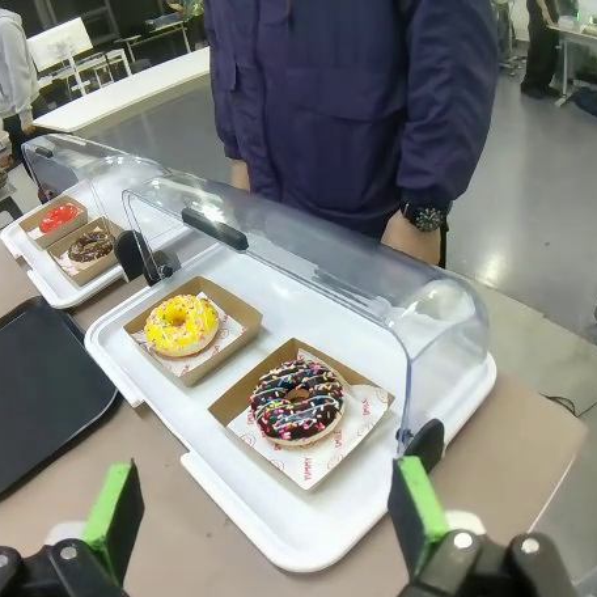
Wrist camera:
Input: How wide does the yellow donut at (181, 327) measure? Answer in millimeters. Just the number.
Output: 90
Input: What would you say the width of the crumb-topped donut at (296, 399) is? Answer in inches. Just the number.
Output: 4
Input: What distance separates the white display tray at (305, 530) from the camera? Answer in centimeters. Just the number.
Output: 39
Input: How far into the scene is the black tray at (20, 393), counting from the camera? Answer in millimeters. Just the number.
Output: 620
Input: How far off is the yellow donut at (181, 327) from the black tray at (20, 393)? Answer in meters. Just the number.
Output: 0.26
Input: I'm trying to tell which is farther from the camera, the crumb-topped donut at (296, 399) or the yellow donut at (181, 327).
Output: yellow donut
